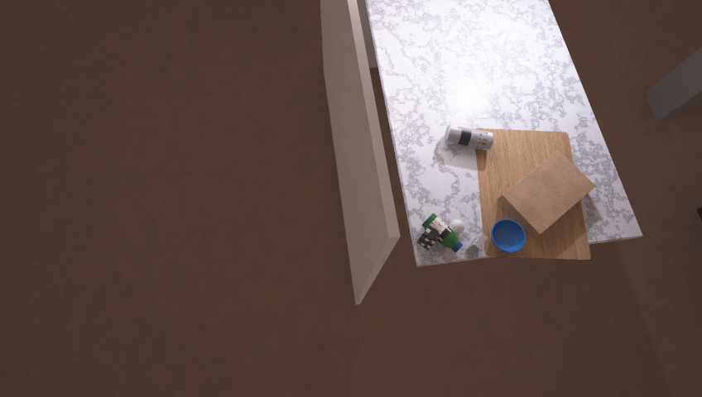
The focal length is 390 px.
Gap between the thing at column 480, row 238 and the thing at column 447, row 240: 1.6 cm
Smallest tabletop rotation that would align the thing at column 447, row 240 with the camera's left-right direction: 46 deg
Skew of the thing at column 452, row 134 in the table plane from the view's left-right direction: 12 deg
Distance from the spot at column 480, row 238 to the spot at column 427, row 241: 13.8 cm
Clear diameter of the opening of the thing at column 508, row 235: 8.7 cm
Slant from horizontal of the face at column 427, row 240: 89 deg
